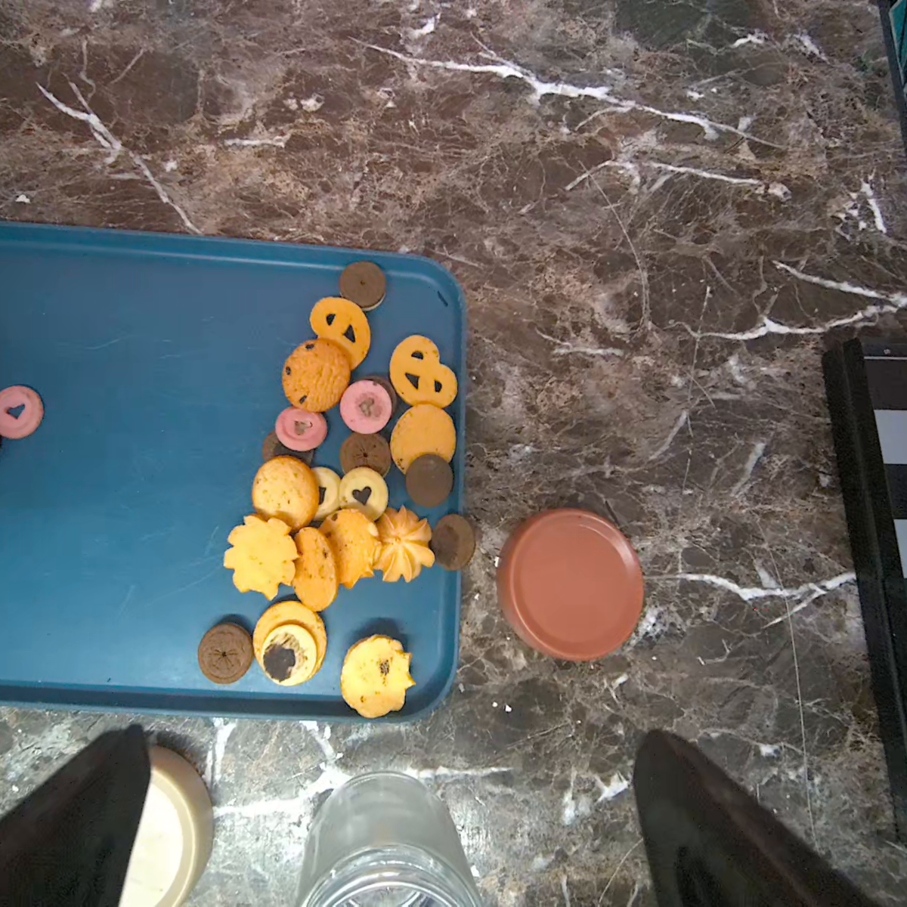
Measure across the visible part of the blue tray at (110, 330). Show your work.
Real span ≈ 27.6 cm
Edges: (113, 710), (139, 233)
Span in the image = √((139 − 113)² + (710 − 233)²) = 478 px
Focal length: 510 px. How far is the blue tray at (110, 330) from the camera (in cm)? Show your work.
Distance from the camera = focal length × real span / span in the image = 510 × 27.6 / 478 = 29.4 cm
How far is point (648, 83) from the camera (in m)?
0.389
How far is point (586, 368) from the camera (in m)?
0.343
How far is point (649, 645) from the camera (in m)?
0.310
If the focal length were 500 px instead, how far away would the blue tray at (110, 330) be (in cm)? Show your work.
Distance from the camera = focal length × real span / span in the image = 500 × 27.6 / 478 = 28.9 cm
